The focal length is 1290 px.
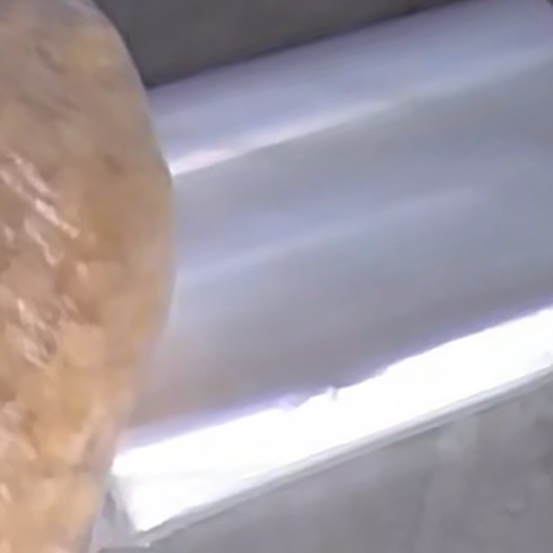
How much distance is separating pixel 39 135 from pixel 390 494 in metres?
0.220

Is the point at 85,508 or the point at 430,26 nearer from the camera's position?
the point at 85,508

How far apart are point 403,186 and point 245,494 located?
0.194 metres

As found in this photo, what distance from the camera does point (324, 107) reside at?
69.7 cm

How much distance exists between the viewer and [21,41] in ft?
1.994

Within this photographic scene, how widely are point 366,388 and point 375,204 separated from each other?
128 millimetres

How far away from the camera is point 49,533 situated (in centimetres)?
51.7

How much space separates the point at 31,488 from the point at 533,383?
244 mm

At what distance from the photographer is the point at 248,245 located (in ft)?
2.124

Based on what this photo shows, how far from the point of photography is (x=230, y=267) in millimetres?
640

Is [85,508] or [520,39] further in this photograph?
[520,39]

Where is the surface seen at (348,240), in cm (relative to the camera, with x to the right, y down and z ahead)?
(3.6, -1.8, 65.8)

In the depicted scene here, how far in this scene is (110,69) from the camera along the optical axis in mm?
616

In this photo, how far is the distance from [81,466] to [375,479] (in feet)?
0.451

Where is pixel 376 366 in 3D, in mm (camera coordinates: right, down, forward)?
(45, 41, 577)

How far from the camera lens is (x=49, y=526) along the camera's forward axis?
0.517m

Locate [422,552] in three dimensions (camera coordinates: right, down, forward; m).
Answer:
(0.064, 0.120, 0.554)

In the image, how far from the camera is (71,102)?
1.934ft

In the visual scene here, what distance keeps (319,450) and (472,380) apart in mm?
77

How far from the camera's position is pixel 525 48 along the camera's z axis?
2.385 feet
